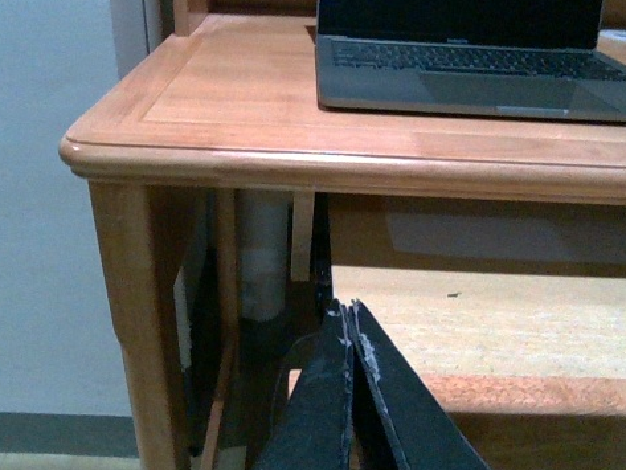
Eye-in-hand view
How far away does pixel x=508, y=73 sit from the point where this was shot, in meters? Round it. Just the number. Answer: 0.47
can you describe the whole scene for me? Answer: a reddish-brown wooden desk with rounded edges stands near a pale wall, and a dark grey laptop sits open on it. below the top there's a lighter wooden surface and a shadowy gap with some upright pieces. the dark tips of a gripper stick up from the bottom edge.
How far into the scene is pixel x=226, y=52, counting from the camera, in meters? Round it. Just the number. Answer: 0.52
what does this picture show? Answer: a wooden desk with an open laptop on top, seen from the front with dark gripper fingers poking in at the bottom.
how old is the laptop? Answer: can't tell from the photo
